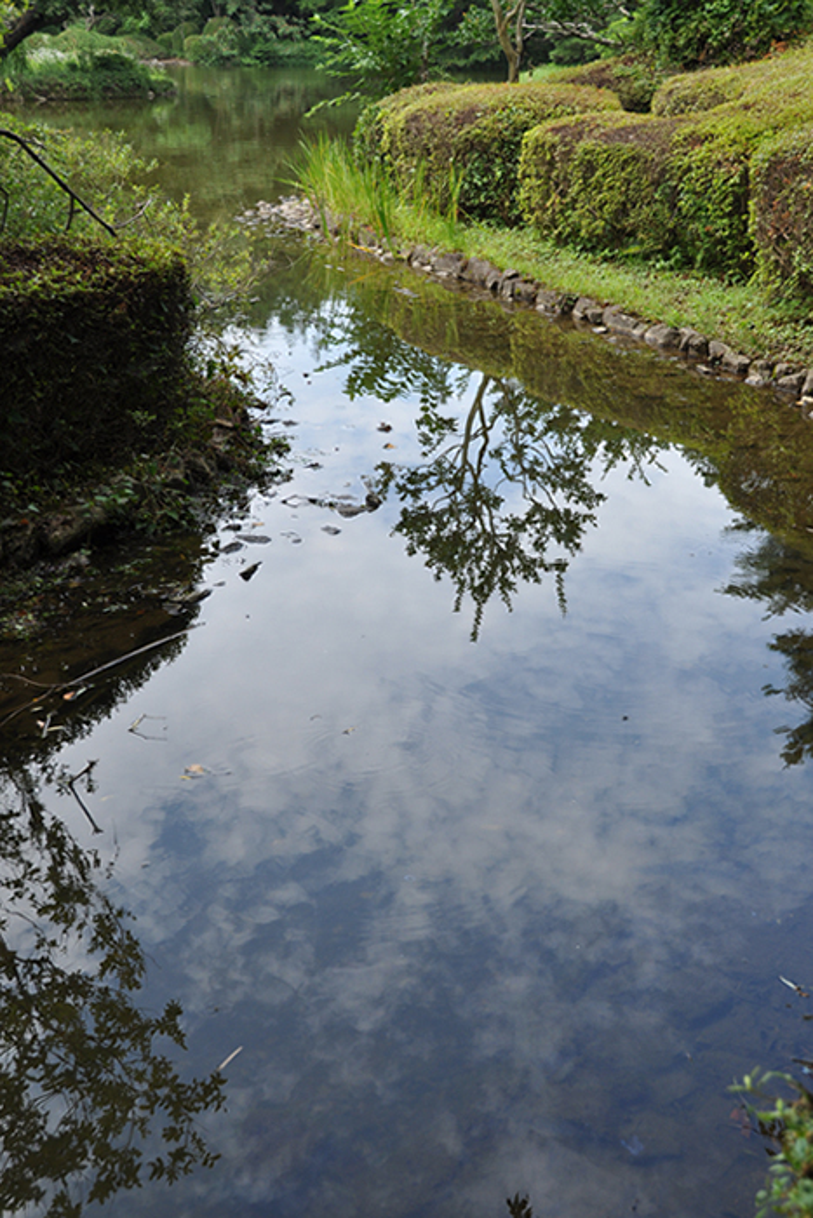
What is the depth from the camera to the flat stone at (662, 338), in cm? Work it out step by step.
Edges: (644, 333), (680, 339)
Real span across the line of sight ≈ 33.7 cm
Span in pixels = √((680 − 644)² + (339 − 333)²) = 36 px
Focal length ≈ 800 px
Depth = focal length × real span ÷ span in pixels = 800 × 33.7 ÷ 36 = 748.9 cm
